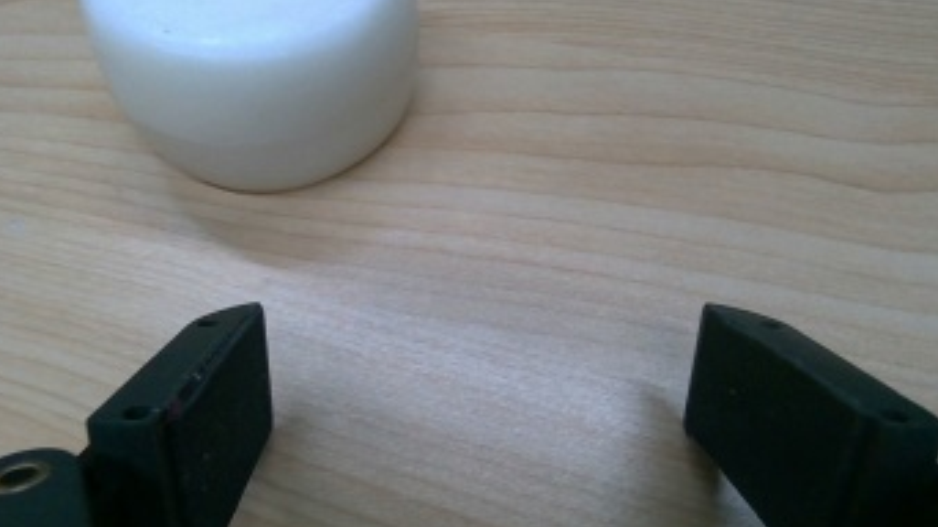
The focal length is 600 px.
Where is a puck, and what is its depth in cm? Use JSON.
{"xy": [250, 75], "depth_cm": 10.3}
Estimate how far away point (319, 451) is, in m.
0.103
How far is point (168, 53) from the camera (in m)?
0.101
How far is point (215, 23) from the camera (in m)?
0.101
